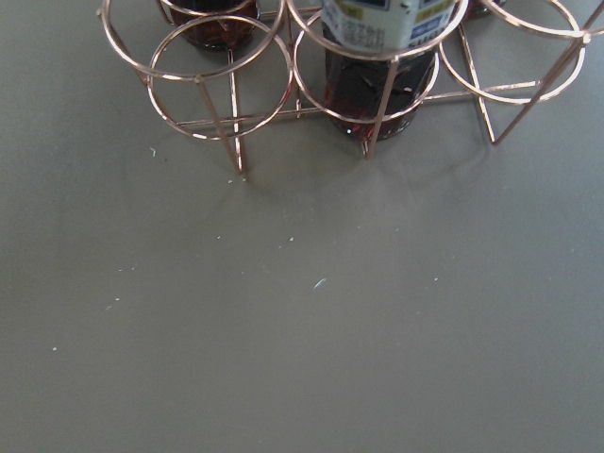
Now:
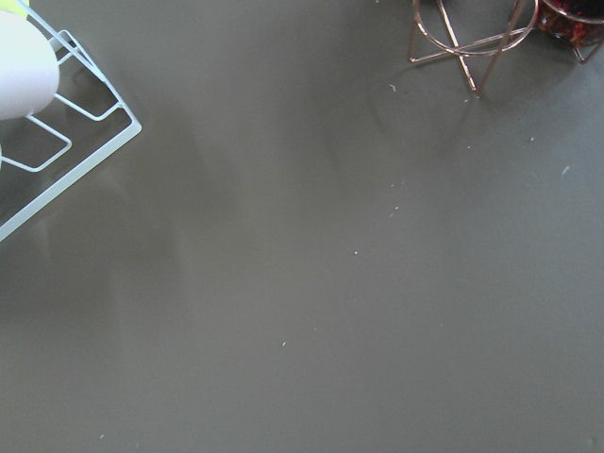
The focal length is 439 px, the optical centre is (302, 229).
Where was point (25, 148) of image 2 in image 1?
out of view
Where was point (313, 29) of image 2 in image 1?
[85, 69]
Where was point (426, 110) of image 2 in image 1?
[182, 185]
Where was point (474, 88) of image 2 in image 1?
[240, 168]
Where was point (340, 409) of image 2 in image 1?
out of view
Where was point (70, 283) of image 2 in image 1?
out of view
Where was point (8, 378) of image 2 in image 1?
out of view
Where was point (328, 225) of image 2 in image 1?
[33, 307]
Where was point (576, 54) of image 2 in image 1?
[363, 147]
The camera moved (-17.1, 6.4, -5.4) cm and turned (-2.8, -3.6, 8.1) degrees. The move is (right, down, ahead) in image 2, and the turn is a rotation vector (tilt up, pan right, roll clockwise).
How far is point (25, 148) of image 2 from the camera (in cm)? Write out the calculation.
In image 1: out of view, so can't triangulate
Depth by eye ~ 40.3 cm
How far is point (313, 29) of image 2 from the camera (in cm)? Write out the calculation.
In image 1: (85, 69)
Lens distortion: small
Corrected for the turn = (85, 69) rotated by (2.8, 3.6, -8.1) degrees = (94, 80)
Disparity in x = 94 - 313 = -219 px
Pixels from centre = 94 - 302 = -208 px
Depth = (focal length * move right - pixels from centre * move ahead) / disparity = (439 * (-17.1) - (-208) * (-5.4)) / (-219) = (-7506.9 - 1123.2) / (-219) = -8630.1 / (-219) = 39.4 cm
